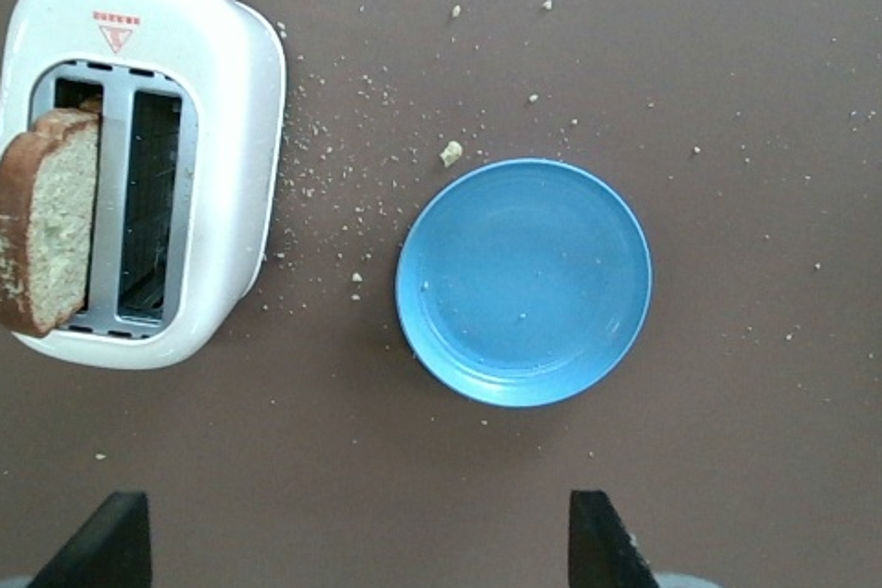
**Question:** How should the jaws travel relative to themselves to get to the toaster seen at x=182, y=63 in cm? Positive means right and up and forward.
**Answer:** (-10.6, +13.4, +21.6)

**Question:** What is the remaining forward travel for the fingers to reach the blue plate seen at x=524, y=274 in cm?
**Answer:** 40.2

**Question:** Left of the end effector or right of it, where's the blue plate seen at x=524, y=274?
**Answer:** right

